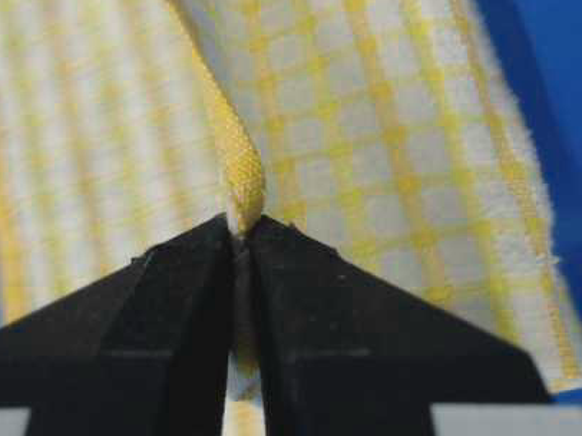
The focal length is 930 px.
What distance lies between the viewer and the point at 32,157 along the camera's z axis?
25.7 centimetres

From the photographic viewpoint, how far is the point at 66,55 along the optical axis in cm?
26.4

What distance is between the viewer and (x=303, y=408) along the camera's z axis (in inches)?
3.27

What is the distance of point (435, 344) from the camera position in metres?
0.092

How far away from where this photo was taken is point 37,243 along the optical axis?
250 millimetres

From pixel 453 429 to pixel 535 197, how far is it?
0.154m

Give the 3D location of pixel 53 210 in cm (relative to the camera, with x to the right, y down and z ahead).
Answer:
(-6.5, -0.2, 25.2)

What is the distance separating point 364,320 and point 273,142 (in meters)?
0.142

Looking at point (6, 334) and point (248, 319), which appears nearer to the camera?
point (6, 334)

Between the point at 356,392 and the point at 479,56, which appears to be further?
the point at 479,56

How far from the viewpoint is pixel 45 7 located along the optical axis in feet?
0.881

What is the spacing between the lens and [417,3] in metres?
0.238

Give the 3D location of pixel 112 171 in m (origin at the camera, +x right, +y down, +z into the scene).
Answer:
(-0.048, -0.013, 0.251)

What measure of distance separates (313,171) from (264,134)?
0.017 metres

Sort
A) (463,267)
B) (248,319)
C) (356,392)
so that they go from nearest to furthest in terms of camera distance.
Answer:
(356,392) → (248,319) → (463,267)

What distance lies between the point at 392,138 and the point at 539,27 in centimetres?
5.3

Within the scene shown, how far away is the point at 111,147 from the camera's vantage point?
0.831ft

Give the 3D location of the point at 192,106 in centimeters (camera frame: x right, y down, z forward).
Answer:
(-2.6, -3.0, 25.0)

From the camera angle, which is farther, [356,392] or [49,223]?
[49,223]

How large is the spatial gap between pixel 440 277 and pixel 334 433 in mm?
142

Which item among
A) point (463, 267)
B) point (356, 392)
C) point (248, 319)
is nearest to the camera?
point (356, 392)

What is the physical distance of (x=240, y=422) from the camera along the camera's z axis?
228mm

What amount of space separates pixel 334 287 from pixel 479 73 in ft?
0.457
